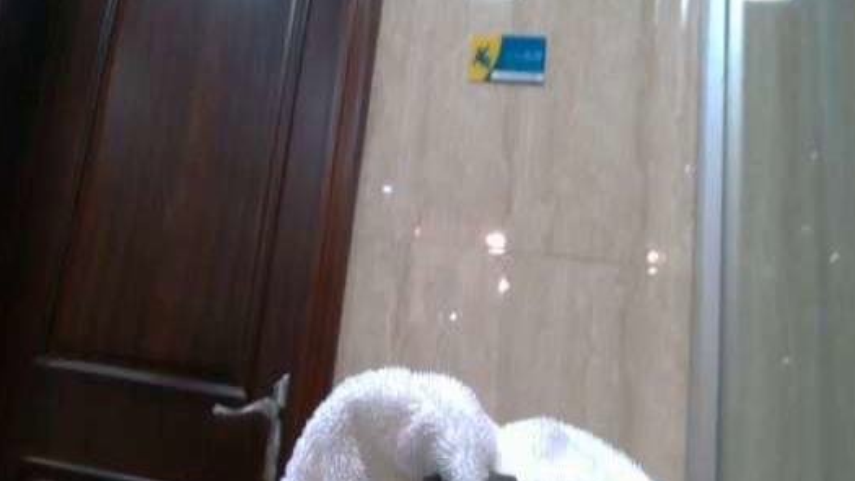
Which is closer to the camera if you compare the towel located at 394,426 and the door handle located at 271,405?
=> towel
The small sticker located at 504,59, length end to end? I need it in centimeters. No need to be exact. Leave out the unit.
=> 12
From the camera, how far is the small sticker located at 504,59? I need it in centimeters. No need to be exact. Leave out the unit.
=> 84
